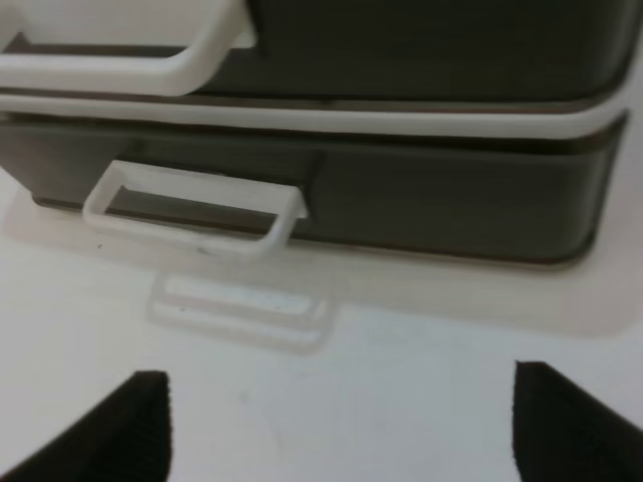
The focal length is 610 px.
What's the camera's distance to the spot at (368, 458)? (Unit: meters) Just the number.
0.254
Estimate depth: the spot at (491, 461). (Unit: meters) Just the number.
0.243
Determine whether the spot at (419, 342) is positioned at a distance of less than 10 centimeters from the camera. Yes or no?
No.
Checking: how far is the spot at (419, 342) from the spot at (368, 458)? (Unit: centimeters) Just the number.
5.3
